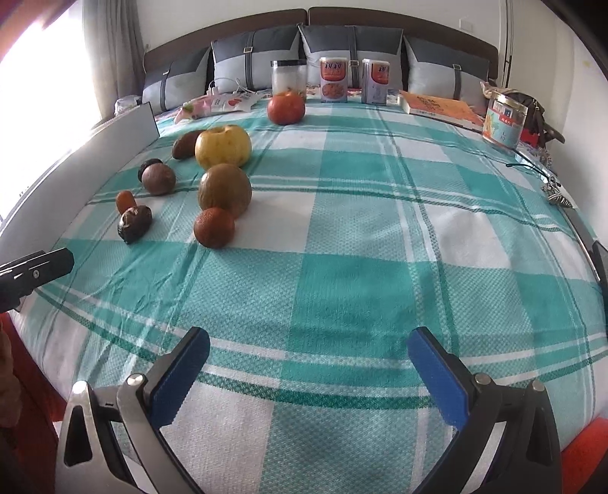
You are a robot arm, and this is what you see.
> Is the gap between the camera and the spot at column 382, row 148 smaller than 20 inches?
yep
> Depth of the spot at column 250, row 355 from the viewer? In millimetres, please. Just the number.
119
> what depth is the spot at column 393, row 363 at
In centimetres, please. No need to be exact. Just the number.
11
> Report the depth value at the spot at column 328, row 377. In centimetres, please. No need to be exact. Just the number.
11
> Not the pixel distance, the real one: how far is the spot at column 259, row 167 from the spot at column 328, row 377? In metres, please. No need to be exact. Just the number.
0.23
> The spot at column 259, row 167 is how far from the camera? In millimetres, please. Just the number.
252
